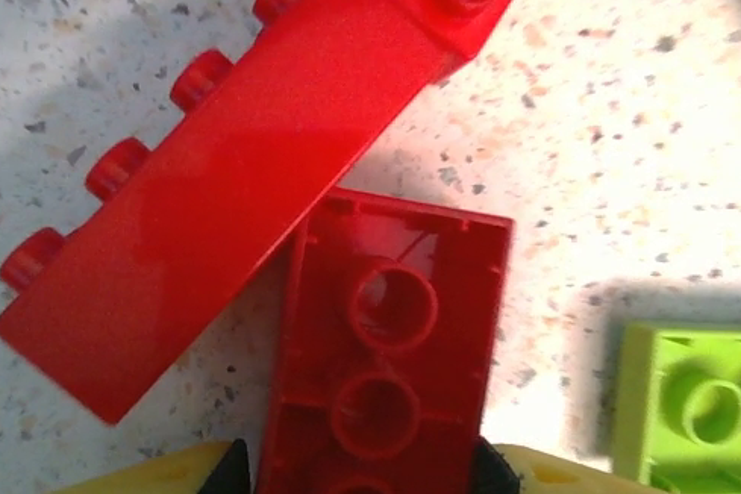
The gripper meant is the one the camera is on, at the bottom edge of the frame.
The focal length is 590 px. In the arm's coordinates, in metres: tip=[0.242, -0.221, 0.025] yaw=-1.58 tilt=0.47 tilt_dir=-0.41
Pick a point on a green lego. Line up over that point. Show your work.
Green lego: pixel (725, 409)
Where the gripper would land: (361, 473)
Gap right in the image ≈ 0.072 m
Gap up in the image ≈ 0.005 m
Image right, in the arm's axes = (cos(yaw), sin(yaw)) = (cos(-1.58), sin(-1.58)) = (-0.009, -1.000)
Image up, in the arm's axes = (-sin(yaw), cos(yaw)) = (1.000, -0.009)
Move = gap right × image right + gap up × image up = 0.072 × (-0.009, -1.000) + 0.005 × (1.000, -0.009) = (0.004, -0.072) m
Goal = tip + move = (0.242, -0.221) + (0.004, -0.072) = (0.246, -0.293) m
Length of the move = √(0.004² + (-0.072)²) = 0.072 m
Lined up to begin with (within 0.02 m)? 0.072 ≥ 0.02, so no
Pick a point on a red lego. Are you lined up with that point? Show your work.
Red lego: pixel (394, 279)
Where the gripper would land: (361, 473)
Gap right in the image ≈ 0.005 m
Gap up in the image ≈ 0.031 m
Image right, in the arm's axes = (cos(yaw), sin(yaw)) = (cos(-1.58), sin(-1.58)) = (-0.009, -1.000)
Image up, in the arm's axes = (-sin(yaw), cos(yaw)) = (1.000, -0.009)
Move = gap right × image right + gap up × image up = 0.005 × (-0.009, -1.000) + 0.031 × (1.000, -0.009) = (0.031, -0.005) m
Goal = tip + move = (0.242, -0.221) + (0.031, -0.005) = (0.273, -0.226) m
Length of the move = √(0.031² + (-0.005)²) = 0.031 m
Lined up (within 0.02 m)? 0.031 ≥ 0.02, so no
